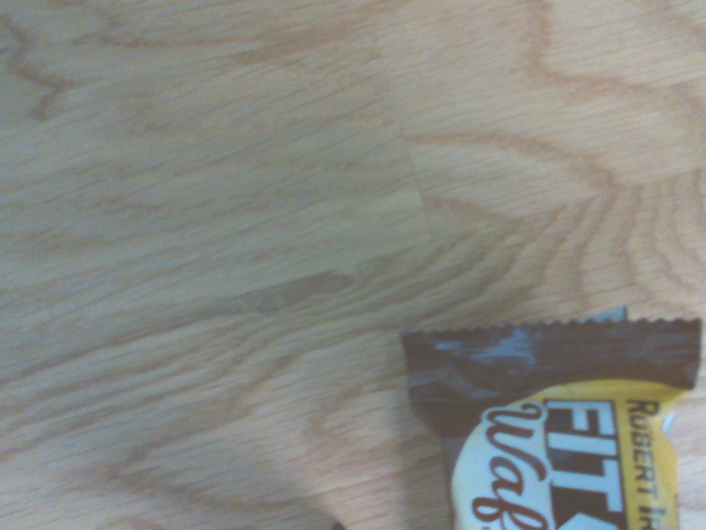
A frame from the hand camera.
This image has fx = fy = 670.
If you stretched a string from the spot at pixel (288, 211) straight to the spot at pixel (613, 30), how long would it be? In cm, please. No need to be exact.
8 centimeters
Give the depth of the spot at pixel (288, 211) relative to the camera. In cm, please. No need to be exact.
14 centimeters
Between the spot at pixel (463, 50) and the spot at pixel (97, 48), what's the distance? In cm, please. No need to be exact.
8 centimeters
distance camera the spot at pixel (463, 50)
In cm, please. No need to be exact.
14 centimeters
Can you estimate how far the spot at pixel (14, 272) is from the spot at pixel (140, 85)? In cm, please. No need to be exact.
5 centimeters
